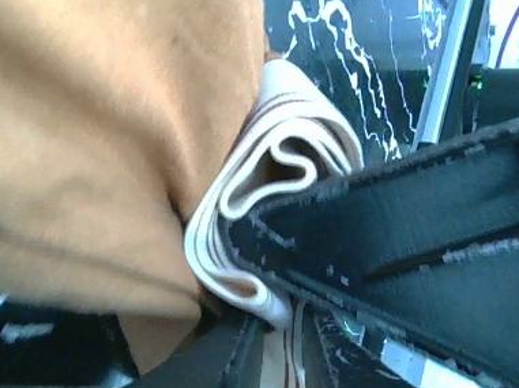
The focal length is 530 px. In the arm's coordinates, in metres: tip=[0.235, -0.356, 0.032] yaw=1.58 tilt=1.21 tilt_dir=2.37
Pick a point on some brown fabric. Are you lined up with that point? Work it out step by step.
Brown fabric: at (55, 61)
Spot straight below the gripper: (278, 306)
Error right in the picture ≈ -0.063 m
Error up in the picture ≈ 0.057 m
Picture right, in the arm's axes = (cos(yaw), sin(yaw)) = (cos(1.58), sin(1.58)) = (-0.009, 1.000)
Picture up, in the arm's axes = (-sin(yaw), cos(yaw)) = (-1.000, -0.009)
Move = error right × picture right + error up × picture up = -0.063 × (-0.009, 1.000) + 0.057 × (-1.000, -0.009) = (-0.056, -0.064) m
Goal = tip + move = (0.235, -0.356) + (-0.056, -0.064) = (0.179, -0.420) m
Length of the move = √((-0.056)² + (-0.064)²) = 0.085 m
Lined up (within 0.02 m)? 0.085 ≥ 0.02, so no
